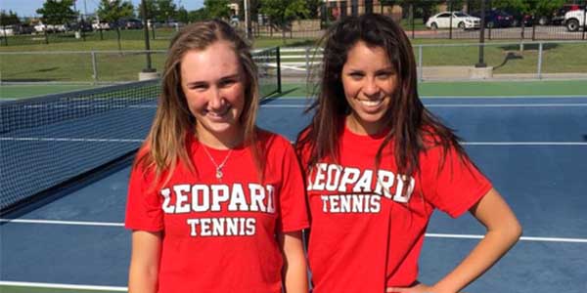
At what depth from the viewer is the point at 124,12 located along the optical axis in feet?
115

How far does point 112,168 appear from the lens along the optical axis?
9.13 m

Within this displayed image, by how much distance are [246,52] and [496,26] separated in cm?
3657

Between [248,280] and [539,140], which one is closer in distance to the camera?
[248,280]

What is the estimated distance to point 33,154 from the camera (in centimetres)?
982

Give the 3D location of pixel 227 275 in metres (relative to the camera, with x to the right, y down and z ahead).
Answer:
(-0.24, 0.47, 2.07)

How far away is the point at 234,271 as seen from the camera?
207 centimetres

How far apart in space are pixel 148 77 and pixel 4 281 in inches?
623

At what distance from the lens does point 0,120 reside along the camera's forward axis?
12.9m

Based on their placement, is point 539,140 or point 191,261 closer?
point 191,261

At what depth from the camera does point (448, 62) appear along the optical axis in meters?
23.9

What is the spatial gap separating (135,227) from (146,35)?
19511 millimetres

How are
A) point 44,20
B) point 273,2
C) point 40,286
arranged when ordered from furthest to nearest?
point 44,20 → point 273,2 → point 40,286

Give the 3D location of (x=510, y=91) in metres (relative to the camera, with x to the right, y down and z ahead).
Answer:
(6.02, -1.53, 15.86)

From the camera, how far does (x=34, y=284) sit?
5.10 metres

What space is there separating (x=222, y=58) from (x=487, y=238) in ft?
3.80

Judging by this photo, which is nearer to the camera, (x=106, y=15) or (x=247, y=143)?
(x=247, y=143)

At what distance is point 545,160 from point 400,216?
24.7 ft

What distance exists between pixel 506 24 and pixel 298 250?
121ft

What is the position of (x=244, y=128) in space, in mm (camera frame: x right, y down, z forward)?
(-187, -69, 2162)

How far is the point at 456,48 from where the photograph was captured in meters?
27.5

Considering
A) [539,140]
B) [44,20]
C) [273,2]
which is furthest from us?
[44,20]

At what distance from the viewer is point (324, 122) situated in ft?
7.27
